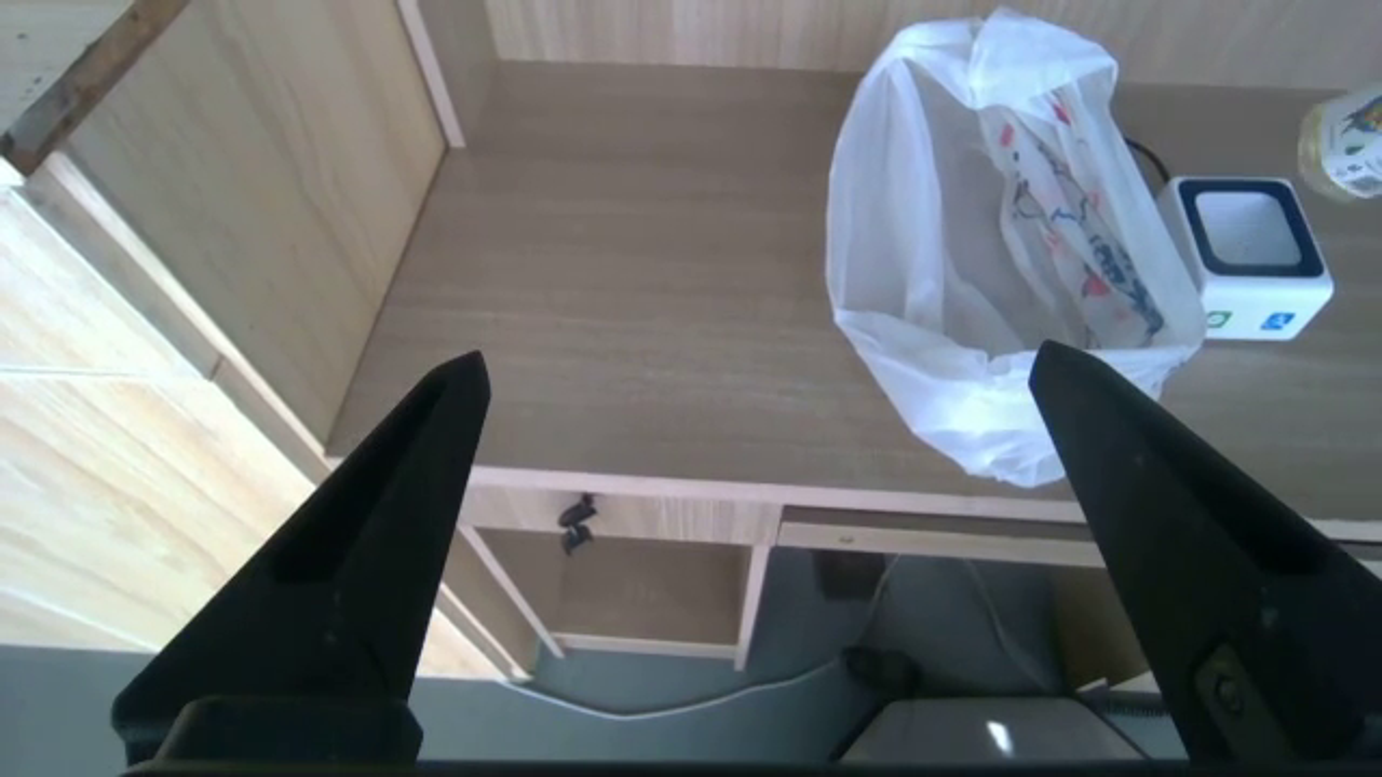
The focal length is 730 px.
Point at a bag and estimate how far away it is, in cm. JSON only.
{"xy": [1000, 249], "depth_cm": 52.9}
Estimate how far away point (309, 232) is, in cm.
44.3
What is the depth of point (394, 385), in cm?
50.2
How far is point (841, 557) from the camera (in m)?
1.13
